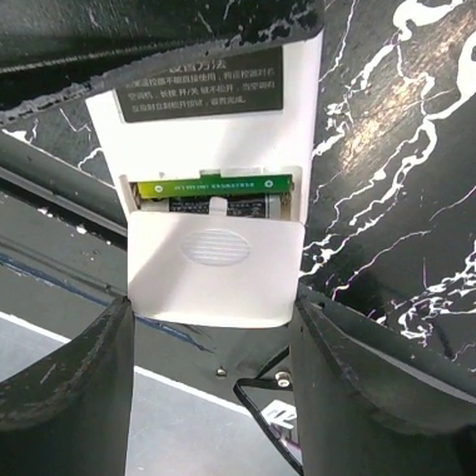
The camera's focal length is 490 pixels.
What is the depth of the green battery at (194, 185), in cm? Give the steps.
Real span ≈ 4.2 cm
Opposite edges: (137, 188), (291, 182)
Apparent span = √((291 − 137)² + (188 − 182)²) = 154 px
Distance from the camera = focal length × real span / apparent span = 490 × 4.2 / 154 = 13.4 cm
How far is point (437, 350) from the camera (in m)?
0.41
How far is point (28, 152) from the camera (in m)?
0.30
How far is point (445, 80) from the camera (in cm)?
25.8
